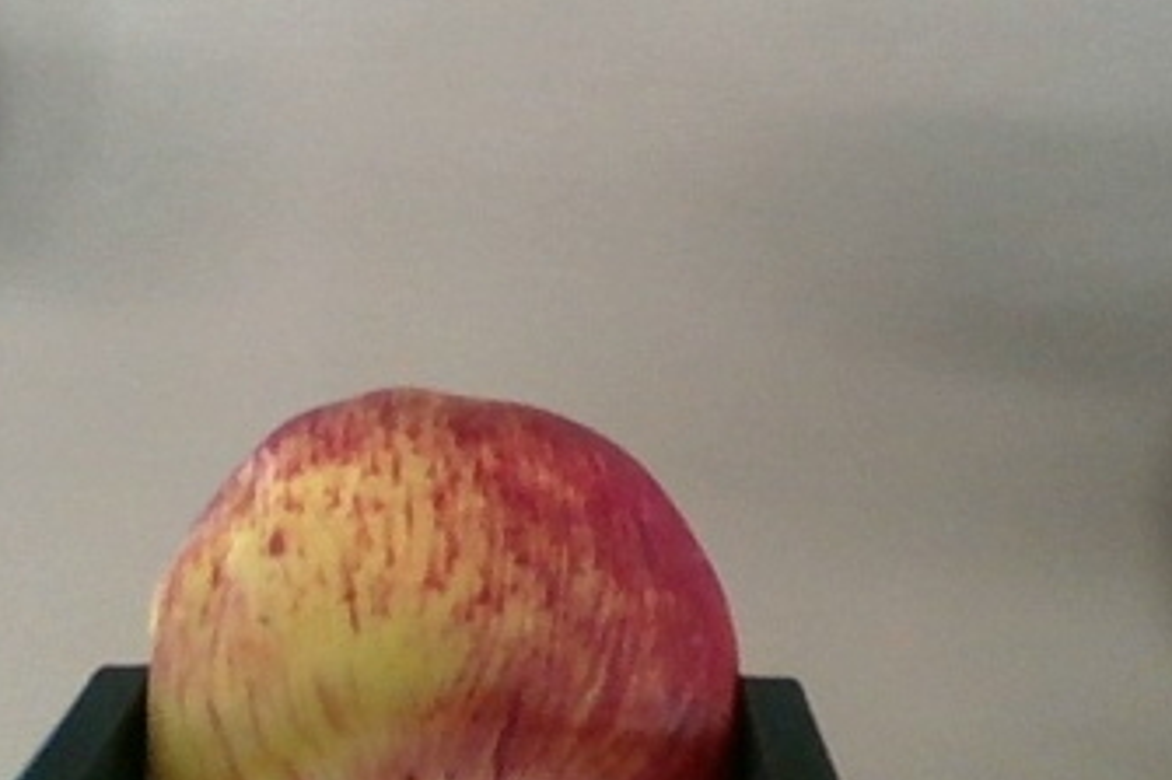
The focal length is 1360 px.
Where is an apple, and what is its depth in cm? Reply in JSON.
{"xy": [446, 648], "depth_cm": 13.0}
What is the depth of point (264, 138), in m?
0.355
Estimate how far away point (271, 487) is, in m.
0.148
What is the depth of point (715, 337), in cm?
37.2
